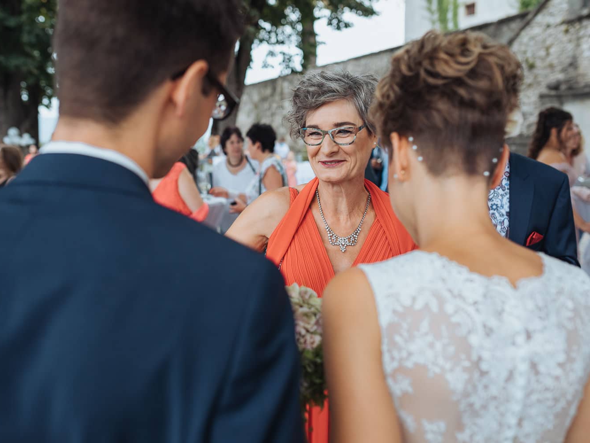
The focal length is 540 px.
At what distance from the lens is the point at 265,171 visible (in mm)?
6627

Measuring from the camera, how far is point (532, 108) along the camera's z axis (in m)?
16.3

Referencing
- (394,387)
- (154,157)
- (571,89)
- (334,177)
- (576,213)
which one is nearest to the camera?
(154,157)

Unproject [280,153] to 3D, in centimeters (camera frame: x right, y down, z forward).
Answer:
(-42, -195, 1570)

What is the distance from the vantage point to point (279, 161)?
264 inches

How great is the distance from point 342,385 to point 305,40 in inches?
630

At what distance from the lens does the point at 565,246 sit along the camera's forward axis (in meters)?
2.90

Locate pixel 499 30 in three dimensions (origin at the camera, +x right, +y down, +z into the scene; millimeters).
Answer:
(6405, -5972, 17174)

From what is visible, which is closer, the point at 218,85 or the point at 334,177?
the point at 218,85

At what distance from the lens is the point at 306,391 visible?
1.38 m

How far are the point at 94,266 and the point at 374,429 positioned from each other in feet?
2.41

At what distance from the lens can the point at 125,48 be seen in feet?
3.09

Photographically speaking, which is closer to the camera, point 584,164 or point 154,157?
point 154,157

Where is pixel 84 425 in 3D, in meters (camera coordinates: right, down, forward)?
(-0.32, 0.31, 0.83)

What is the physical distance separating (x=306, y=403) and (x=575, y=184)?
5.52m

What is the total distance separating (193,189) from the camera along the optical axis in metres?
4.87

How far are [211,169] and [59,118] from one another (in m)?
7.43

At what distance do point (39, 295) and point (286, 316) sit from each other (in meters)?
0.40

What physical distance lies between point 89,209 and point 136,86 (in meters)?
0.24

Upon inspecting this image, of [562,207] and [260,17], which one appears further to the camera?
[260,17]

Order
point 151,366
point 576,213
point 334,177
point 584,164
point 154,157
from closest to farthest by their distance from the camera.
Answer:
1. point 151,366
2. point 154,157
3. point 334,177
4. point 576,213
5. point 584,164

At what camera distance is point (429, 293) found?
1.25 metres

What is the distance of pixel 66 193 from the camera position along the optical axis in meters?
0.92
